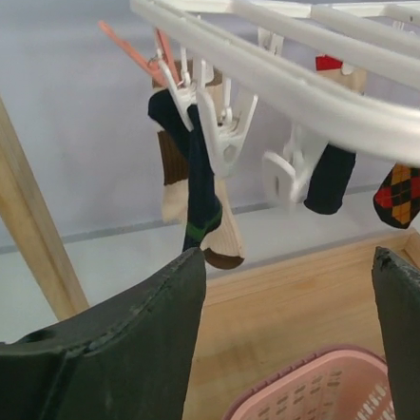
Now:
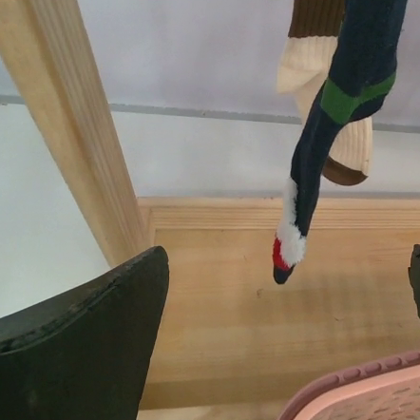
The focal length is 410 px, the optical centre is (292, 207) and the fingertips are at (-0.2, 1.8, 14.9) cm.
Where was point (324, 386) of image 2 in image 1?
[244, 398]
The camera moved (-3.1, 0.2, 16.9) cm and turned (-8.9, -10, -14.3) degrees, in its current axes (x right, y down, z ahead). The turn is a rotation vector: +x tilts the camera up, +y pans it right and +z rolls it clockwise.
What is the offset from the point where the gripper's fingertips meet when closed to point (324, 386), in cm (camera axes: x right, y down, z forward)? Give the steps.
Match in image 1: (244, 398)
Lens distortion: small
Without the rotation = (244, 398) rotated by (8.9, 10, 14.3) degrees = (281, 316)
Parallax in y = 316 - 386 = -70 px
Pixels from centre = 316 - 207 = 109 px
Depth = (focal length * move down - pixels from centre * move ahead) / parallax = (410 * 0.2 - 109 * 16.9) / (-70) = (82 - 1842.1) / (-70) = -1760.1 / (-70) = 25.1 cm
Right of the camera = (x - centre x) * depth / focal length = (324 - 292) * 25.1 / 410 = 2.0 cm
Down from the camera = (y - centre y) * depth / focal length = (386 - 207) * 25.1 / 410 = 11.0 cm
From the fingertips = (right, down, depth) - fingertips = (2.0, 11.0, 25.1) - (-0.2, 1.8, 14.9) = (2.2, 9.2, 10.2) cm
If I closed now, would that point be between the fingertips? no
